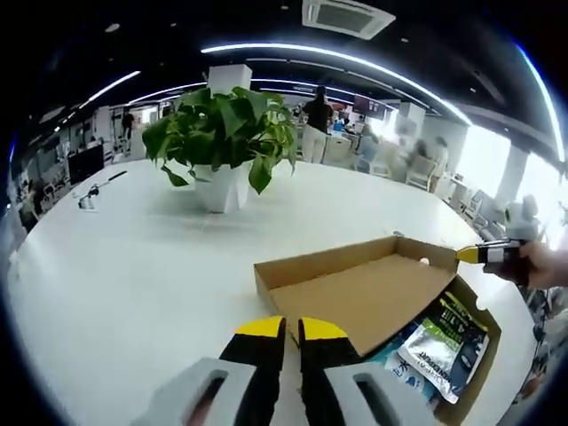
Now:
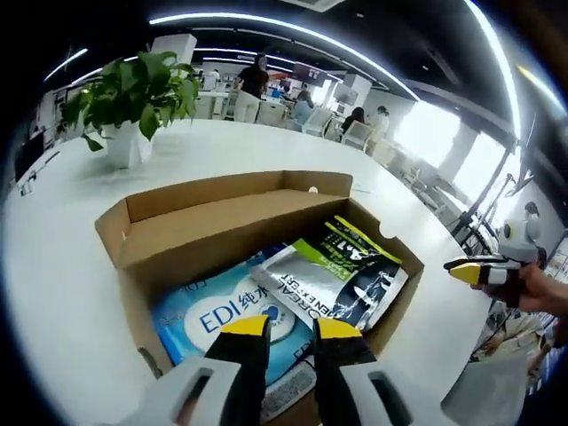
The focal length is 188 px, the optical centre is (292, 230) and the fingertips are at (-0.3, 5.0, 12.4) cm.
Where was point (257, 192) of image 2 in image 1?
[374, 258]
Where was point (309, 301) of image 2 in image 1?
[436, 371]
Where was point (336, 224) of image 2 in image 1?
[447, 300]
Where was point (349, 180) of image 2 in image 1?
[454, 255]
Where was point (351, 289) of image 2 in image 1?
[460, 358]
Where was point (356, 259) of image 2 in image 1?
[461, 332]
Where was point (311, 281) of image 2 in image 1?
[436, 355]
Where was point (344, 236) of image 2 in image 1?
[454, 312]
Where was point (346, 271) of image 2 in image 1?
[457, 343]
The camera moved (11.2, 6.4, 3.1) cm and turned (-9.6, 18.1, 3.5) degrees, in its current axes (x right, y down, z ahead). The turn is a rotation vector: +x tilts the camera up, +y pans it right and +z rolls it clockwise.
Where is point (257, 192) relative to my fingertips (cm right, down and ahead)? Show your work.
Match in image 1: (374, 258)
Lens distortion: too large to triangulate
Depth by eye ≈ 33.3 cm
Right of the camera ≈ -6.3 cm
Down from the camera ≈ -7.0 cm
Offset = (right, down, depth) − fingertips = (-6.3, -7.0, 33.3) − (-0.3, 5.0, 12.4) = (-6.0, -12.0, 20.9) cm
Between the fingers? no
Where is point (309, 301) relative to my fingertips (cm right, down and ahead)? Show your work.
Match in image 1: (436, 371)
Lens distortion: too large to triangulate
Depth by eye ≈ 15.9 cm
Right of the camera ≈ 1.6 cm
Down from the camera ≈ 6.4 cm
Offset = (right, down, depth) − fingertips = (1.6, 6.4, 15.9) − (-0.3, 5.0, 12.4) = (1.9, 1.4, 3.5) cm
Between the fingers? no
